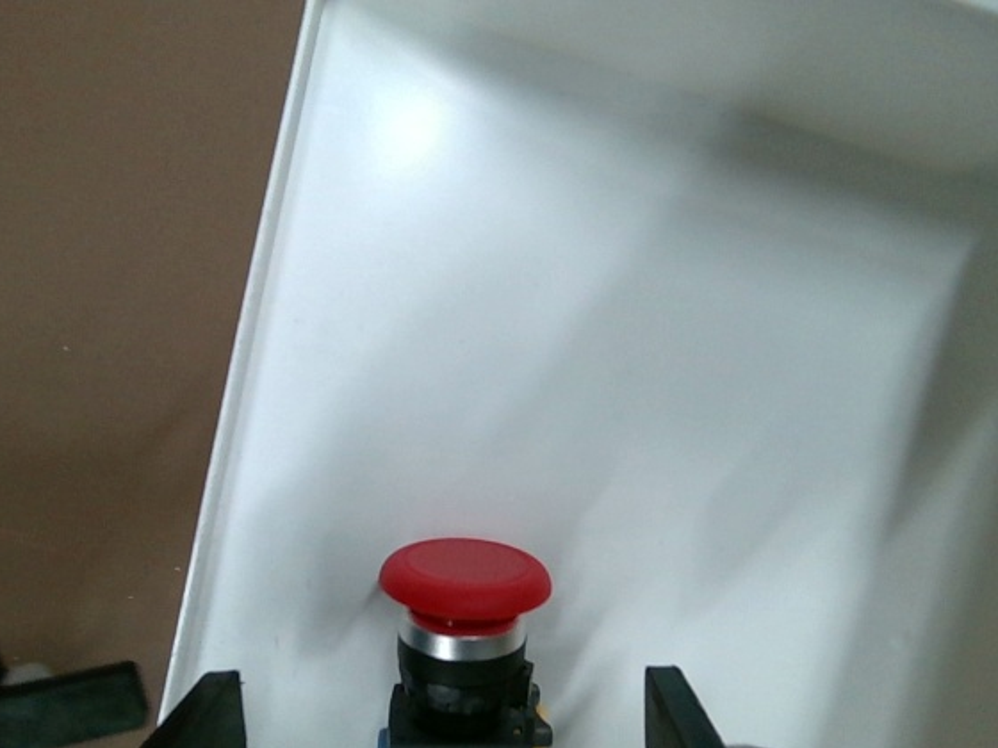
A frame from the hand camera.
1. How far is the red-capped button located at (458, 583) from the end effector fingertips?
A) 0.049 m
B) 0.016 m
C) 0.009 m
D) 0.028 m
D
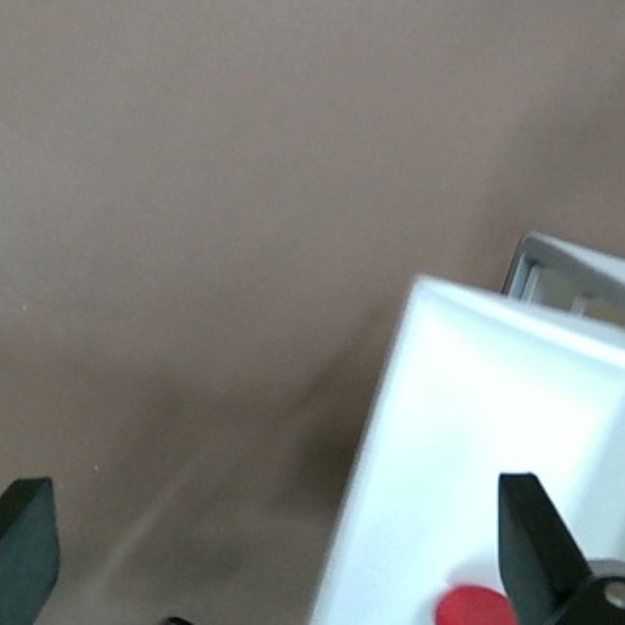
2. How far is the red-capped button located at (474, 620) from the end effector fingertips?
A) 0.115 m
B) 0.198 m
B
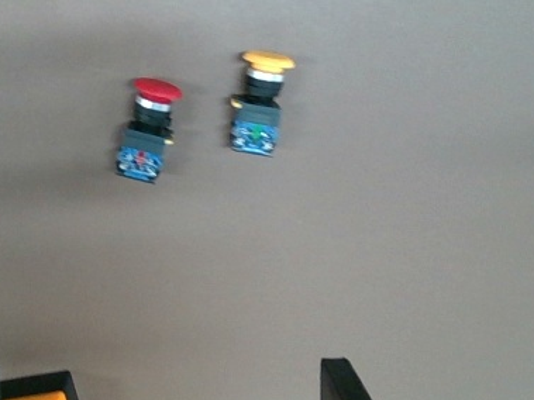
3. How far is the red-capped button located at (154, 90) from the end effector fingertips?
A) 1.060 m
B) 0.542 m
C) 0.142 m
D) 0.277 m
D
